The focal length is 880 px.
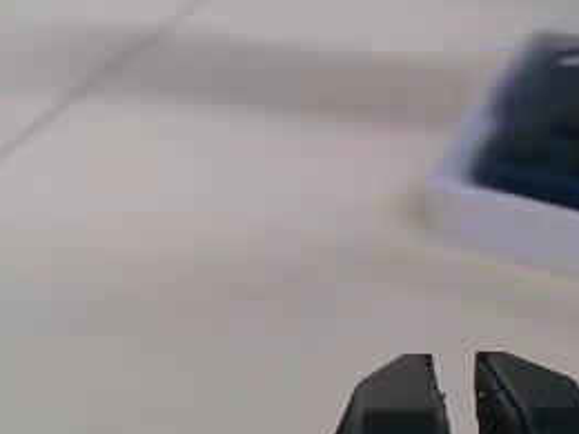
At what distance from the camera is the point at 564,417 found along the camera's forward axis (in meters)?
0.073

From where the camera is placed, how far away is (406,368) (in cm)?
9.0

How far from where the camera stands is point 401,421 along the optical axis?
0.075m

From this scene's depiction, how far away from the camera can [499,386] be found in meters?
0.082

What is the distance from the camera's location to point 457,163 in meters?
0.235

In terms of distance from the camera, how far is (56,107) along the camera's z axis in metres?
0.334

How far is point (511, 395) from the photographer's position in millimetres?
78

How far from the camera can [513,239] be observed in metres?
0.224
